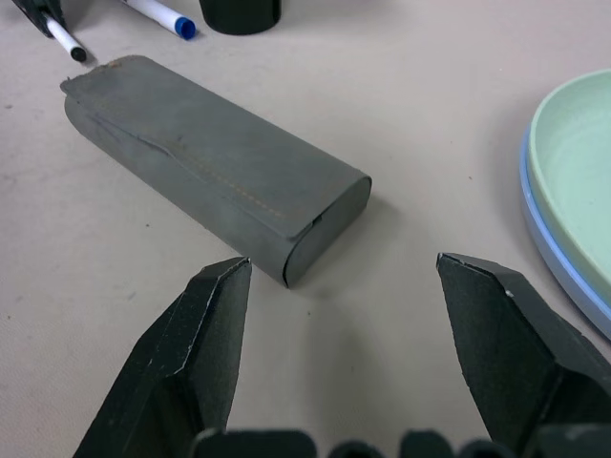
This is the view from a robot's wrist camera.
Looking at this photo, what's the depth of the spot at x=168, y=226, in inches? That's 4.8 inches.
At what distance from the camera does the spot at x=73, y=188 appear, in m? I'd estimate 0.132 meters.
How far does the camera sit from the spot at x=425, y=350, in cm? Depth: 8.3 centimeters.
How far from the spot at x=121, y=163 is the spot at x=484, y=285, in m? Roughly 0.126 meters.
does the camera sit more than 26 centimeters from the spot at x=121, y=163 No
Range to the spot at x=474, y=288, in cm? 7.1 centimeters or so.
